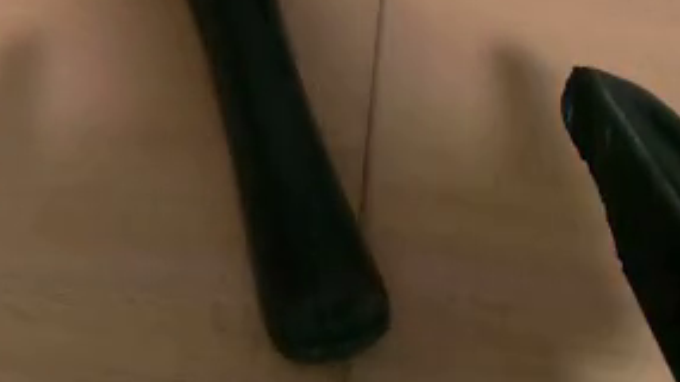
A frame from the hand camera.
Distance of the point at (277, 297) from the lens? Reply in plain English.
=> Seen from the camera, the point at (277, 297) lies at a depth of 5.7 inches.
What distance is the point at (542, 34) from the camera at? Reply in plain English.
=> From the viewpoint of this photo, the point at (542, 34) is 7.1 inches away.
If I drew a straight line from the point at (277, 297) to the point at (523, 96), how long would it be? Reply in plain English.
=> The distance separating the point at (277, 297) and the point at (523, 96) is roughly 2.8 inches.
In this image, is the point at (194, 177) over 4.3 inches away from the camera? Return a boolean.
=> True
